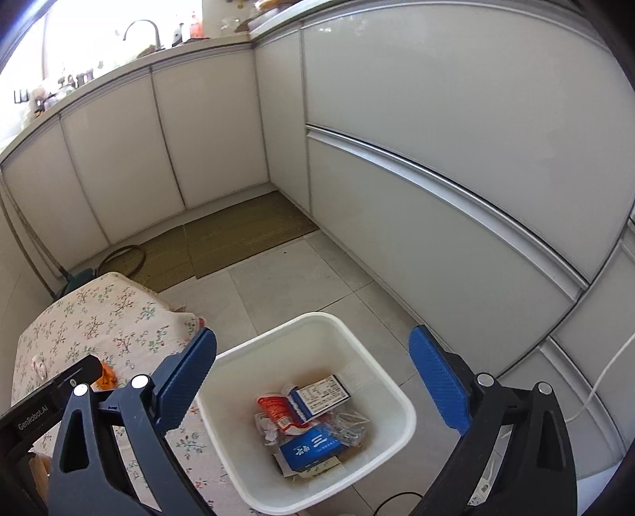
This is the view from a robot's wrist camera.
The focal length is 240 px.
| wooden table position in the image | not in the image |
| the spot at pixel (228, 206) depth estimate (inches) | 41.9 |
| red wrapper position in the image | (278, 409) |
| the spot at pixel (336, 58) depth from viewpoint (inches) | 15.3 |
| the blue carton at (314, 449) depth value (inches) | 13.2 |
